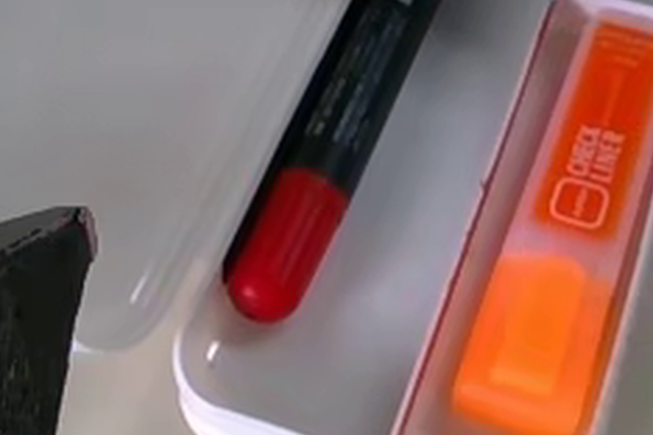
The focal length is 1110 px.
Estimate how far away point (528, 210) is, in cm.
24.3
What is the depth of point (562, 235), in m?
0.239
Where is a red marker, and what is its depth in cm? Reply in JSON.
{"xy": [327, 146], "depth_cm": 24.8}
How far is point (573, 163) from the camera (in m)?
0.250
